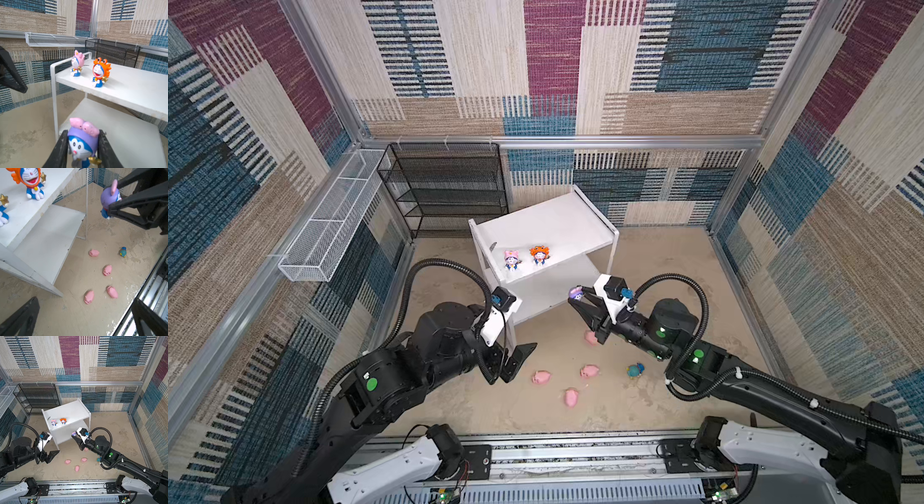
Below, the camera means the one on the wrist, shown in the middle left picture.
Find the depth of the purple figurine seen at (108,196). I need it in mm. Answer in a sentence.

In camera coordinates, the purple figurine seen at (108,196) has a depth of 127 mm.

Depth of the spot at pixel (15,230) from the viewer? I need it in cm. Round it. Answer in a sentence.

The spot at pixel (15,230) is at a depth of 12 cm.

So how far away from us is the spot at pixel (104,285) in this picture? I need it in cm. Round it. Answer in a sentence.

The spot at pixel (104,285) is at a depth of 41 cm.

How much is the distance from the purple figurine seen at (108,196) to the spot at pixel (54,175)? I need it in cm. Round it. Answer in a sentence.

From the purple figurine seen at (108,196) to the spot at pixel (54,175) it is 12 cm.

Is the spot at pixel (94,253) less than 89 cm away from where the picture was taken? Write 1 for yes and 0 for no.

1

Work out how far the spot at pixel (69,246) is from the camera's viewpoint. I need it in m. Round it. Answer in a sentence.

The z-distance from the camera to the spot at pixel (69,246) is 0.31 m.

